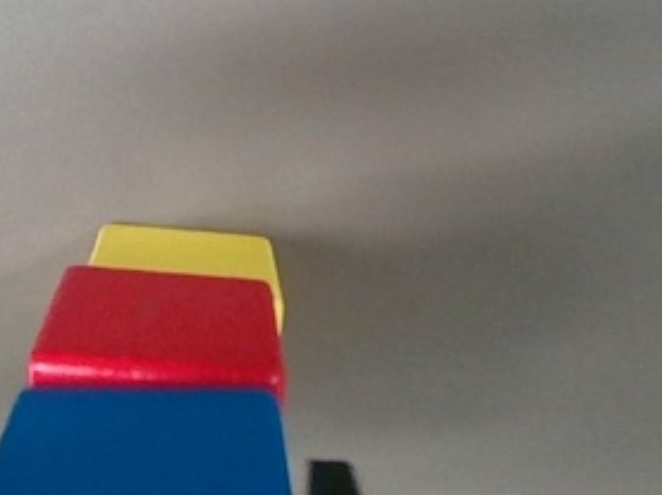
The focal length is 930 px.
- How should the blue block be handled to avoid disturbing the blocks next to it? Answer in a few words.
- Grip gently and move slowly
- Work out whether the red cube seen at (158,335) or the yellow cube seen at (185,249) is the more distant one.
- The yellow cube is more distant.
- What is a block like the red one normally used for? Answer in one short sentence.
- It is normally used as a toy for building things.
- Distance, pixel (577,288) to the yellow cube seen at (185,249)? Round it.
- Roughly 12 centimeters.
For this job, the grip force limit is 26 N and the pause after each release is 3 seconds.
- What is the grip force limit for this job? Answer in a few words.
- 26 N
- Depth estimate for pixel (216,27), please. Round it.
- Estimated at 25 centimeters.
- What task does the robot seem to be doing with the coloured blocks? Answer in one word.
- Stacking
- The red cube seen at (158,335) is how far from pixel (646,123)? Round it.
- ~16 centimeters
